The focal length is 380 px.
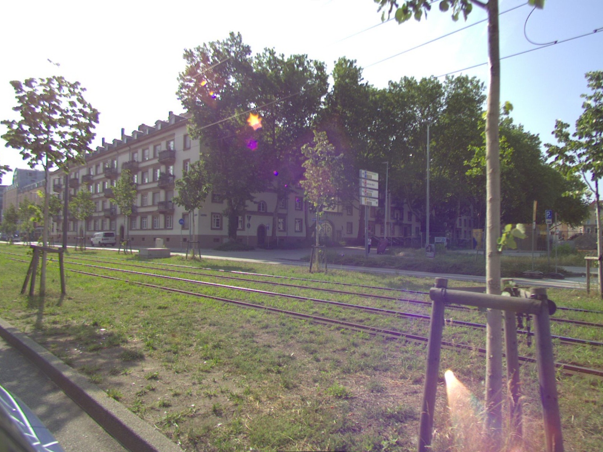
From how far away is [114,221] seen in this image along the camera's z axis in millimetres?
61004

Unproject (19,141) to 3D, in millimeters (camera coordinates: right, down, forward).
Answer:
(-6147, -1795, 8491)

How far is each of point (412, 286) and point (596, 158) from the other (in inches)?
240

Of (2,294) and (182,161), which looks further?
(182,161)

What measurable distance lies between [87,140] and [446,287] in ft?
35.8

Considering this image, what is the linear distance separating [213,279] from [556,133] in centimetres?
1144

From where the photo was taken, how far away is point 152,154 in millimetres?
52683

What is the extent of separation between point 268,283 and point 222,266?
7.49 meters

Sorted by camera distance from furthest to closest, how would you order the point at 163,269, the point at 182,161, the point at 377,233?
the point at 377,233 → the point at 182,161 → the point at 163,269

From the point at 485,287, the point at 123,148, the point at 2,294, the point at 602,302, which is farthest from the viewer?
the point at 123,148

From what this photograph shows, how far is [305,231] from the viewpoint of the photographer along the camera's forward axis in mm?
49428

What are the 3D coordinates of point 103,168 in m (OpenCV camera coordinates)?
(-33.67, -9.52, 65.47)

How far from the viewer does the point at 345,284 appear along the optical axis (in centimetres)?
1199

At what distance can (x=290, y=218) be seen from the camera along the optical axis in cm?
5470

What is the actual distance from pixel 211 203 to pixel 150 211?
12502 mm

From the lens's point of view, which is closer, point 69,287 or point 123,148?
point 69,287

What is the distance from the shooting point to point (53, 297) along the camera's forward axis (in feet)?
28.4

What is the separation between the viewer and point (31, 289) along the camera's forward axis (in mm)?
9695

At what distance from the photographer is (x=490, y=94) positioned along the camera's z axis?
7.61ft

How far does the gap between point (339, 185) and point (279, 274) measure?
4.49m

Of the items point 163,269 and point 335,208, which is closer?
point 163,269

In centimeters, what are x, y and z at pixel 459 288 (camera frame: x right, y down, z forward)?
(486, 187, 1136)

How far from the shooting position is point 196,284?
11708 millimetres
